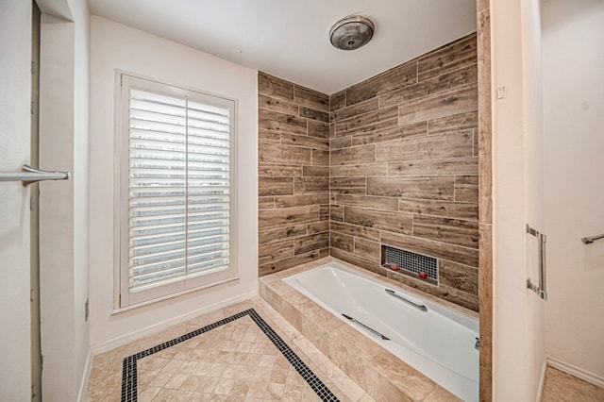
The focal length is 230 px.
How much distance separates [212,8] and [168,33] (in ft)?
1.79

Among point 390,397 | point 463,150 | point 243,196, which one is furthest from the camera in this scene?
point 243,196

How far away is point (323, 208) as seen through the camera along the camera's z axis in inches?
121

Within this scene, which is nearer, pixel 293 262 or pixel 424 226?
pixel 424 226

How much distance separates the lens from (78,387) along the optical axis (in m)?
1.28

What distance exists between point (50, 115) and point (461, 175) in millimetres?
2718

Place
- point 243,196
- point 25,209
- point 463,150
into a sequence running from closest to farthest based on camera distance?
point 25,209 < point 463,150 < point 243,196

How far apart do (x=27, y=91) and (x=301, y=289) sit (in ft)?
7.13

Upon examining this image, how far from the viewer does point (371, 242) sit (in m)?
2.63

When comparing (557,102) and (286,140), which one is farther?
(286,140)

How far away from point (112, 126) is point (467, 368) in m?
3.13

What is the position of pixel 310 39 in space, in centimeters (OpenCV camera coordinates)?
(8, -138, 194)

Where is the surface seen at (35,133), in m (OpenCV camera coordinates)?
(-1.30, -0.33, 1.11)

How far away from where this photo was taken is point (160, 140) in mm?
1870

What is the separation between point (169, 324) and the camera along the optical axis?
6.54 ft

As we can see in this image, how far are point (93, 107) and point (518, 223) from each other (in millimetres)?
2625

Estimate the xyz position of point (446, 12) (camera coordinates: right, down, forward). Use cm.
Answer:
(104, -135, 162)

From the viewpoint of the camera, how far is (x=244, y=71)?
2.37 metres

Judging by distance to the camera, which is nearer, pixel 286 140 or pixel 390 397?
pixel 390 397

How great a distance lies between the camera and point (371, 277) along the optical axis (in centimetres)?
249

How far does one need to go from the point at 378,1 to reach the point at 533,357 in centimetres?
222

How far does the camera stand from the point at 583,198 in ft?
4.74

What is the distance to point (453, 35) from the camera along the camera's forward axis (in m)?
1.86
